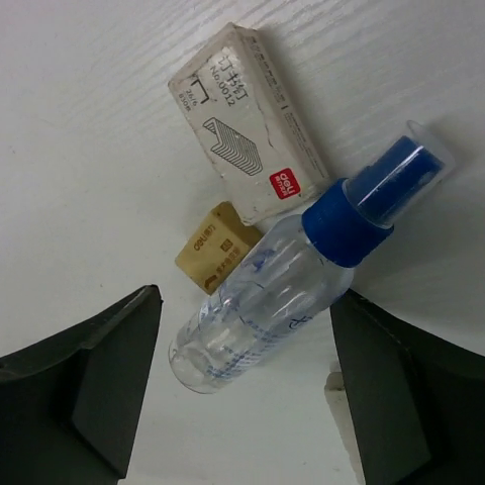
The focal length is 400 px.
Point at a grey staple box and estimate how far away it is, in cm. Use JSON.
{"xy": [249, 126], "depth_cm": 12.4}
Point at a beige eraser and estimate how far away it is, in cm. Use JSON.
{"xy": [216, 249], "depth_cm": 15.2}
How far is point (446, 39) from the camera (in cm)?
10.4
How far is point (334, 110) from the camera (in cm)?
12.4
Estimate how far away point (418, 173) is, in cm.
9.9
